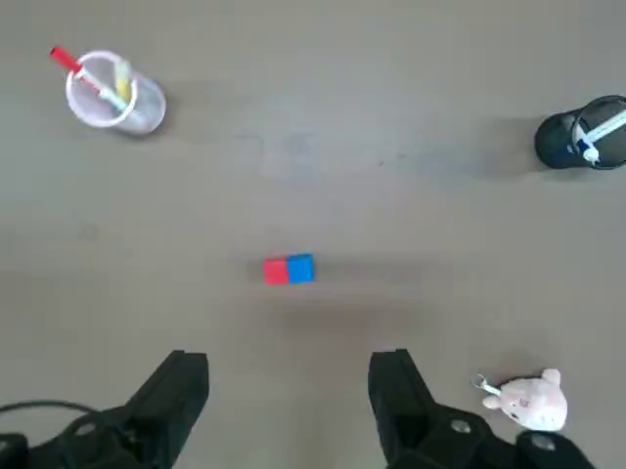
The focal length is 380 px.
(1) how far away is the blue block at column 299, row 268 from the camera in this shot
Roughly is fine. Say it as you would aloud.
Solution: Fifty-six centimetres.
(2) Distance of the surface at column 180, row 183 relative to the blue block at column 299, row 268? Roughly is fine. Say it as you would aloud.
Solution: Twenty-three centimetres.
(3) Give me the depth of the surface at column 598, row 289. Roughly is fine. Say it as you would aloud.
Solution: Fifty-nine centimetres.
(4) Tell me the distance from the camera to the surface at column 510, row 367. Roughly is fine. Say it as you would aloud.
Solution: Sixty-two centimetres.
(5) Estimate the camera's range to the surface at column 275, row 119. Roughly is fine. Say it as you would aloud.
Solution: Fifty-seven centimetres.
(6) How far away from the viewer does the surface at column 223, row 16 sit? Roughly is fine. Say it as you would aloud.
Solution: Fifty-six centimetres.
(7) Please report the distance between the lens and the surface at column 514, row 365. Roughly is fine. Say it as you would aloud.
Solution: Sixty-two centimetres.
